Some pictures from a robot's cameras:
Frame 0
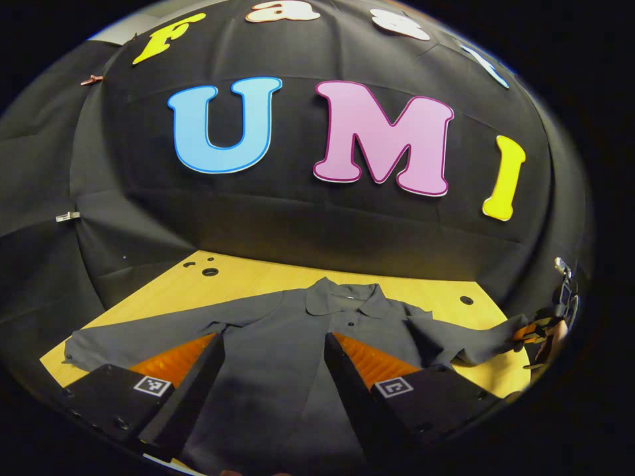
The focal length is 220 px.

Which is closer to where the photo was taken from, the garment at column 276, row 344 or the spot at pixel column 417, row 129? garment at column 276, row 344
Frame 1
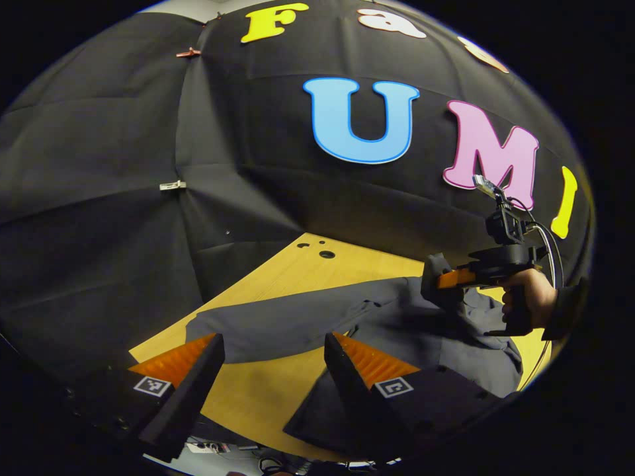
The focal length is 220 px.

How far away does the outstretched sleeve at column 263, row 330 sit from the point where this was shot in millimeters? 358
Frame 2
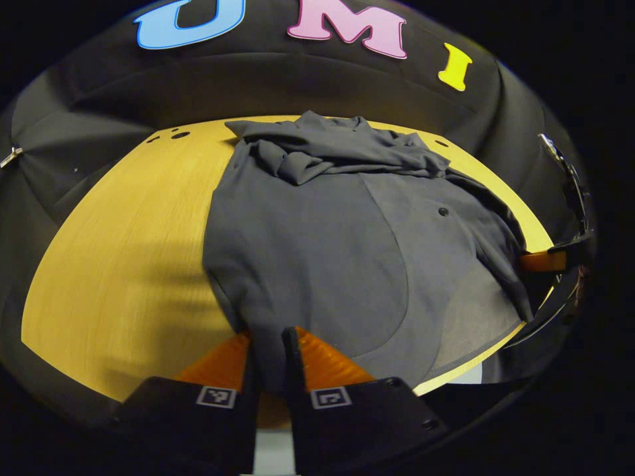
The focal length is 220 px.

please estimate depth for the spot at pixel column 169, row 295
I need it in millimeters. 142
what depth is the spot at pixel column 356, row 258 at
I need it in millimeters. 196
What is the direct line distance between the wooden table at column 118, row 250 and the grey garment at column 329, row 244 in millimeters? 238
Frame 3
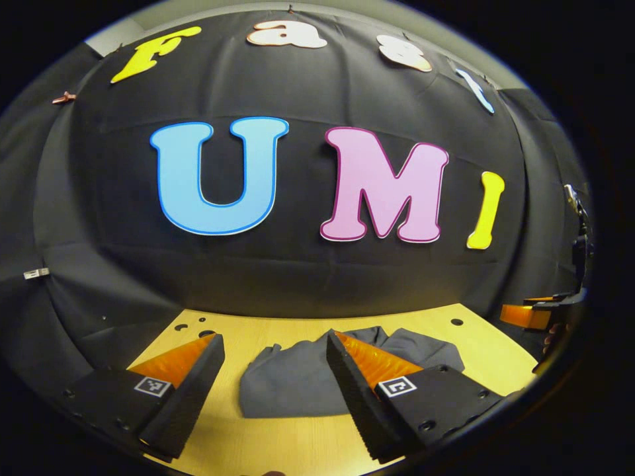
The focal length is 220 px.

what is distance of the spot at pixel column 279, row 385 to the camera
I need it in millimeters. 340
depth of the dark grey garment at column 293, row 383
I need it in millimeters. 353
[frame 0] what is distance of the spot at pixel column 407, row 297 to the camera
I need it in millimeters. 567
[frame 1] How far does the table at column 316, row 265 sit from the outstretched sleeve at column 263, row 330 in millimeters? 305
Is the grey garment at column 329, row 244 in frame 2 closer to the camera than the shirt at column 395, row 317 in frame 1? Yes.
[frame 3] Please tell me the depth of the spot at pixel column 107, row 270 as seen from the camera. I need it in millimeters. 416
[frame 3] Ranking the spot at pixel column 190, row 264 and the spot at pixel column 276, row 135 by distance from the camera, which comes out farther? spot at pixel column 190, row 264
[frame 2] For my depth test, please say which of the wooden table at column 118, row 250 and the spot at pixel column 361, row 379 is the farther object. wooden table at column 118, row 250
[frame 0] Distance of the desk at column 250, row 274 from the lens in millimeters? 598
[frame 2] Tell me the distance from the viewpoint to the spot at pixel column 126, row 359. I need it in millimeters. 89
